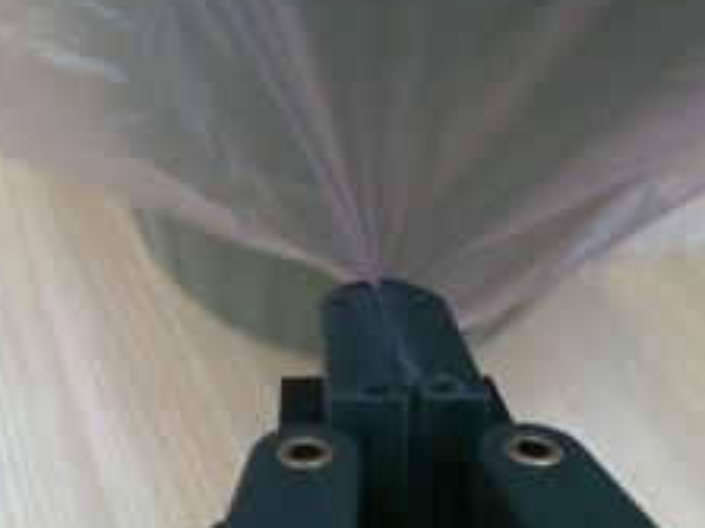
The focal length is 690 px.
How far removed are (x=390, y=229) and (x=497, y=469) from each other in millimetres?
59

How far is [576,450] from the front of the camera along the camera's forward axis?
70 millimetres

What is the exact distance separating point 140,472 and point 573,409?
0.423 ft

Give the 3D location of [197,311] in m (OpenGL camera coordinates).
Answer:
(-0.047, -0.015, -0.208)

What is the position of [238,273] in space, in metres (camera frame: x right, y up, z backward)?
(-0.036, -0.003, -0.217)

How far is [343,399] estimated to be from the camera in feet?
0.26

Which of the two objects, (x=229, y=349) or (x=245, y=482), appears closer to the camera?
(x=245, y=482)

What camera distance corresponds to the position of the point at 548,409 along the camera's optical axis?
211 mm

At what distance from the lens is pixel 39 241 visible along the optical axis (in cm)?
21.2

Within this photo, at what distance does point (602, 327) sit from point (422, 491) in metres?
0.17

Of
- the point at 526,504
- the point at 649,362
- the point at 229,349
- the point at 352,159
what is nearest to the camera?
the point at 526,504

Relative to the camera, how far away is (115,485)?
177 millimetres

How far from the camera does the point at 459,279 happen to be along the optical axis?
0.14 meters

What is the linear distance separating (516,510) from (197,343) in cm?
15.3

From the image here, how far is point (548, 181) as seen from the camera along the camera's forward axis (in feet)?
0.41

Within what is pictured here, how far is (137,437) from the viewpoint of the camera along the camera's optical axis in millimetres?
185

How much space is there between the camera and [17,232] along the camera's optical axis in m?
0.21

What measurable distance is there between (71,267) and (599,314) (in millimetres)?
172

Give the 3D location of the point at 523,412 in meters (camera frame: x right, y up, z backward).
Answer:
(0.051, -0.045, -0.208)

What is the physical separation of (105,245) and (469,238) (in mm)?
132

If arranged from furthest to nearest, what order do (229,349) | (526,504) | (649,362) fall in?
1. (649,362)
2. (229,349)
3. (526,504)

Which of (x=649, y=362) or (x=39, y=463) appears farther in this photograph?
(x=649, y=362)

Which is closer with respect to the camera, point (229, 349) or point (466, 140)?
point (466, 140)
